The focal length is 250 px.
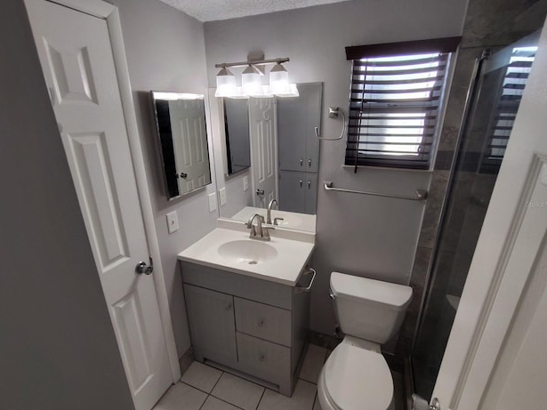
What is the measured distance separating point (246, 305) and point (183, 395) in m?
0.75

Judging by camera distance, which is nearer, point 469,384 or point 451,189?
point 469,384

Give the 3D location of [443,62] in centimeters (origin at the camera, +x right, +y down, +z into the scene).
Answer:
(80, -67, 118)

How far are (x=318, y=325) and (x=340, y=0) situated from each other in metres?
2.03

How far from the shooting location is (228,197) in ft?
6.16

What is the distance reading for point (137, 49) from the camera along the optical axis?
1147 millimetres

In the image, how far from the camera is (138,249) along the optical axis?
126 centimetres

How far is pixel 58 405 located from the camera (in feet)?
3.37

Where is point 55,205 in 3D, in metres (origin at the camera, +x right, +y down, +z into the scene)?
(-0.82, 0.00, 0.95)

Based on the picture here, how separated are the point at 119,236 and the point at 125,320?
437mm

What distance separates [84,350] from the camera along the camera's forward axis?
1.11m

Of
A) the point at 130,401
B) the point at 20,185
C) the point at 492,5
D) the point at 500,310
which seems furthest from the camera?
the point at 130,401

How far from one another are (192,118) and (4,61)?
788 millimetres

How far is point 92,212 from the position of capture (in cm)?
103

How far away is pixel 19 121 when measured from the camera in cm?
82

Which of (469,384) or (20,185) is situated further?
(20,185)

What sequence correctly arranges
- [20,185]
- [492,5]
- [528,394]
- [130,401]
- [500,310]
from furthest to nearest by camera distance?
[130,401] → [492,5] → [20,185] → [500,310] → [528,394]

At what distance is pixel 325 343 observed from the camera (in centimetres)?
191

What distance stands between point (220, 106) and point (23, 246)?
1242 mm

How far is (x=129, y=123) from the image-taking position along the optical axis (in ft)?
3.74

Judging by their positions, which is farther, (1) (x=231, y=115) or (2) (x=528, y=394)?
(1) (x=231, y=115)

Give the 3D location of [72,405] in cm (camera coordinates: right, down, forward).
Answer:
(-86, 86, 109)

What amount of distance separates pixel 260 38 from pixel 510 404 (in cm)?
171
